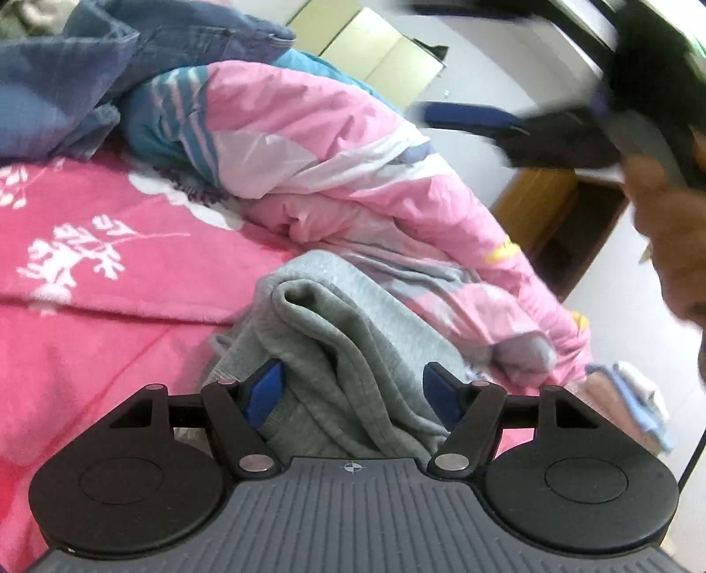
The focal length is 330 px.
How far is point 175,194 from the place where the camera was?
369 mm

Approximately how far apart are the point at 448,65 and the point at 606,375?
8.500ft

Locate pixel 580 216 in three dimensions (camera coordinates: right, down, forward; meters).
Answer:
(1.921, -0.624, 2.263)

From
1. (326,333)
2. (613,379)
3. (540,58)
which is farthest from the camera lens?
(540,58)

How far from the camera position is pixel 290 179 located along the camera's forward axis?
41.3 cm

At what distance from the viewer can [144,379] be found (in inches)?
5.73

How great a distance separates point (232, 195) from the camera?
48.1 centimetres

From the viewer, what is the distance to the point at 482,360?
2.114 feet

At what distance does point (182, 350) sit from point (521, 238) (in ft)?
9.198

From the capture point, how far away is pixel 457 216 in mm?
539

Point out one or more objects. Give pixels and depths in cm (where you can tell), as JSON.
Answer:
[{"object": "pink quilt", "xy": [353, 146], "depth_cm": 41.7}, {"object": "small folded cloth", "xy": [632, 398]}, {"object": "bunched grey garment", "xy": [349, 335]}, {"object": "pink sheet", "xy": [97, 318], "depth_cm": 14.9}]

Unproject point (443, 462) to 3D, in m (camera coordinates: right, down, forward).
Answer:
(0.019, 0.036, 0.061)

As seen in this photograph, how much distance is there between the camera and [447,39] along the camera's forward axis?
2.063m

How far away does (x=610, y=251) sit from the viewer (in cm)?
176.4

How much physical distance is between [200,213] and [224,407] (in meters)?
0.370

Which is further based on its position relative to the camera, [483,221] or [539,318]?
[539,318]

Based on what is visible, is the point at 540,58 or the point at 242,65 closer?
the point at 242,65

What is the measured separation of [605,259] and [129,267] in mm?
2492
